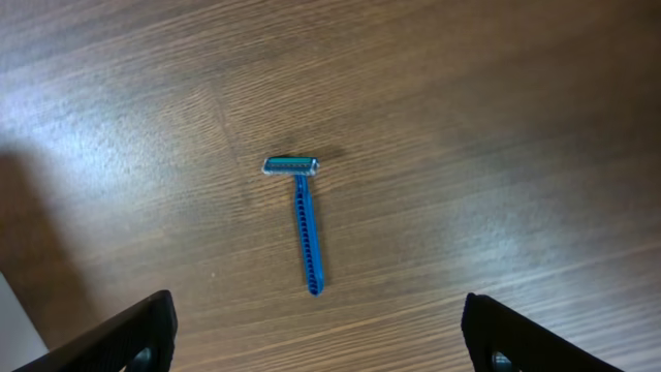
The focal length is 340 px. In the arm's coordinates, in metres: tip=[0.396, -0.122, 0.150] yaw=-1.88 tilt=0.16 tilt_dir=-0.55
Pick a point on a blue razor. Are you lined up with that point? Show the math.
Blue razor: at (302, 166)
Going straight down, the gripper lands at: (320, 173)
Offset right in the image ≈ -0.013 m
Offset up in the image ≈ 0.008 m
Image right, in the arm's axes = (cos(yaw), sin(yaw)) = (cos(-1.88), sin(-1.88)) = (-0.304, -0.953)
Image up, in the arm's axes = (-sin(yaw), cos(yaw)) = (0.953, -0.304)
Move = offset right × image right + offset up × image up = -0.013 × (-0.304, -0.953) + 0.008 × (0.953, -0.304) = (0.012, 0.010) m
New position = tip + move = (0.396, -0.122) + (0.012, 0.010) = (0.408, -0.112) m
Distance to move = √(0.012² + 0.010²) = 0.016 m
Lined up (within 0.02 m)? 0.016 < 0.02, so yes
